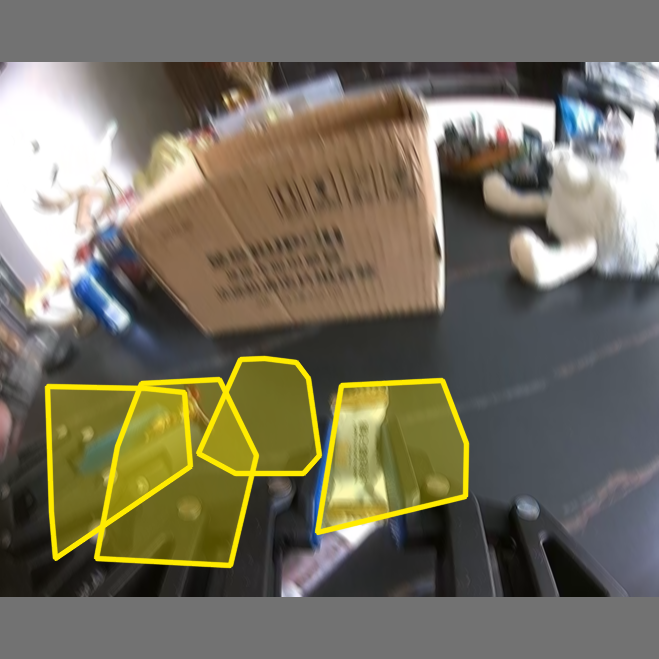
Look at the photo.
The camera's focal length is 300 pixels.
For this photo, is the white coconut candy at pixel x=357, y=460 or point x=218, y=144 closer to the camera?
the white coconut candy at pixel x=357, y=460
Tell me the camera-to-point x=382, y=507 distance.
101 millimetres
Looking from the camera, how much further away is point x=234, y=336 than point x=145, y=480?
195 millimetres
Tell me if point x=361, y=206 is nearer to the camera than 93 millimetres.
no
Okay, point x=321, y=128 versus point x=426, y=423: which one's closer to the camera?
point x=426, y=423
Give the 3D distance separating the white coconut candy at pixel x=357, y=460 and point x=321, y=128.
283 millimetres
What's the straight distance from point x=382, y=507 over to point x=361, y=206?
155 millimetres
